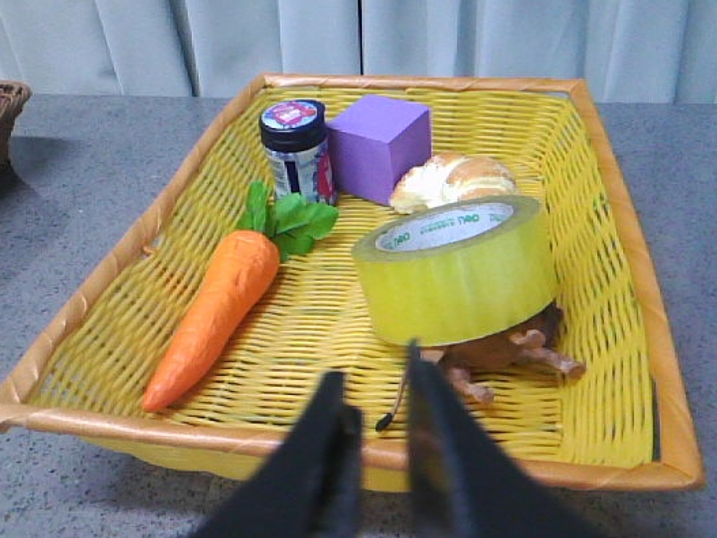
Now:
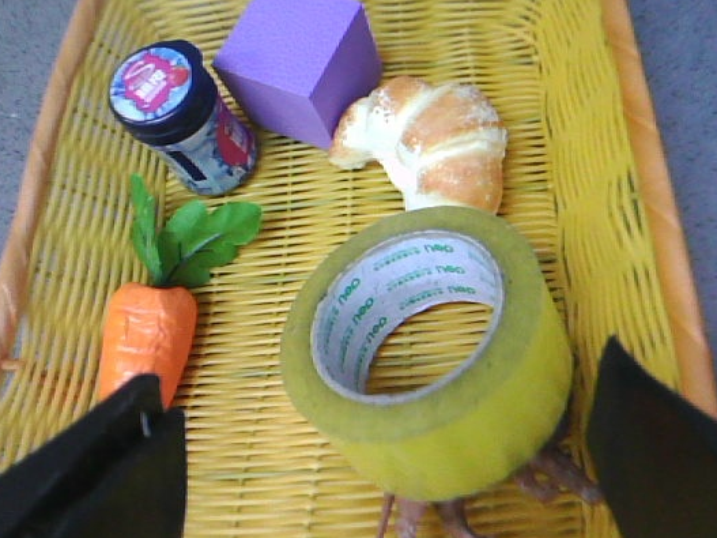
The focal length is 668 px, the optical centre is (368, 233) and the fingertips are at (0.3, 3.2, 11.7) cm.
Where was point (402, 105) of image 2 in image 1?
[449, 162]
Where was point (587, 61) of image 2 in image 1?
[575, 160]
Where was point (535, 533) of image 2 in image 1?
[522, 411]
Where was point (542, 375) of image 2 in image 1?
[534, 251]
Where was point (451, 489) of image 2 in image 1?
[464, 325]
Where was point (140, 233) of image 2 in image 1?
[250, 212]
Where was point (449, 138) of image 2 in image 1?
[480, 176]
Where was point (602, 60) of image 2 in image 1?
[585, 153]
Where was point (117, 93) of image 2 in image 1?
[267, 117]
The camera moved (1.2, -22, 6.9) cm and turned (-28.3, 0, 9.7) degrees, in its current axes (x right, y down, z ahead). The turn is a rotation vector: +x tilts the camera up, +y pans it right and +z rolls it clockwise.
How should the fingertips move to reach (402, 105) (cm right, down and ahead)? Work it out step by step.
In image 1: (449, 162)
Lens distortion: small
Corrected for the turn = (449, 162) rotated by (28.3, 0, -9.7) degrees = (418, -239)
Shift in y = -239 - 105 = -344 px
Pixels from centre = -239 - 233 = -472 px
Depth = (focal length * move down - pixels from centre * move ahead) / shift = (668 * (-22) - (-472) * 6.9) / (-344) = (-14696 - (-3256.8)) / (-344) = -11439.2 / (-344) = 33.3 cm
Right of the camera = (x - centre x) * depth / focal length = (402 - 368) * 33.3 / 668 = 1.7 cm
Down from the camera = (y - centre y) * depth / focal length = (105 - 233) * 33.3 / 668 = -6.4 cm
Offset = (right, down, depth) - fingertips = (1.7, -6.4, 33.3) - (0.3, 3.2, 11.7) = (1.4, -9.6, 21.6) cm
If I closed now, would that point be between the fingertips? no
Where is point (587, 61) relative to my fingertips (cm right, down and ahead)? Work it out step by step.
In image 1: (575, 160)
Lens distortion: small
Corrected for the turn = (575, 160) rotated by (28.3, 0, -9.7) degrees = (570, -271)
Shift in y = -271 - 61 = -332 px
Pixels from centre = -271 - 233 = -504 px
Depth = (focal length * move down - pixels from centre * move ahead) / shift = (668 * (-22) - (-504) * 6.9) / (-332) = (-14696 - (-3477.6)) / (-332) = -11218.4 / (-332) = 33.8 cm
Right of the camera ≈ 10.9 cm
Down from the camera ≈ -8.6 cm
Offset = (right, down, depth) - fingertips = (10.9, -8.6, 33.8) - (0.3, 3.2, 11.7) = (10.6, -11.8, 22.1) cm
If I closed now, would that point be between the fingertips? no
